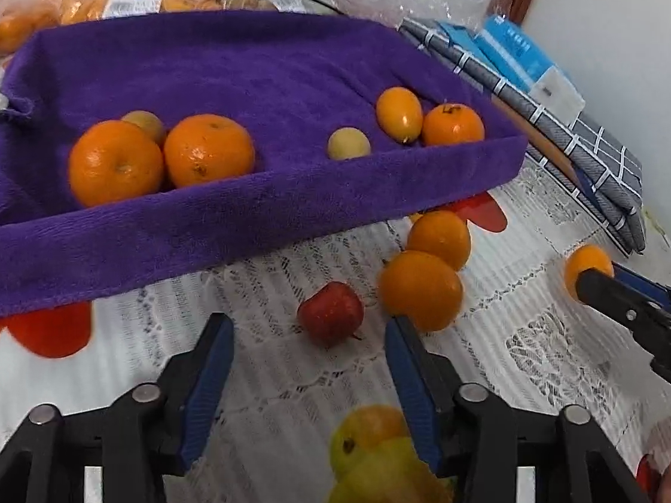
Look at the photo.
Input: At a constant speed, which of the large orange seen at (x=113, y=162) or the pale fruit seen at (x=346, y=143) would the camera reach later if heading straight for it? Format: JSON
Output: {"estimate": "the pale fruit"}
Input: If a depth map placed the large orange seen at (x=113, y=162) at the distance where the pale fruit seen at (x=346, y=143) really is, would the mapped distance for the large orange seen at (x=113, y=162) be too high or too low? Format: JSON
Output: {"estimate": "too high"}
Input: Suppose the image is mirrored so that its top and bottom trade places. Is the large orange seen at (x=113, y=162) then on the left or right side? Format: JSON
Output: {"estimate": "left"}
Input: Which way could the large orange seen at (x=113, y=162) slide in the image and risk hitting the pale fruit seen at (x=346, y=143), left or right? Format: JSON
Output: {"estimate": "right"}
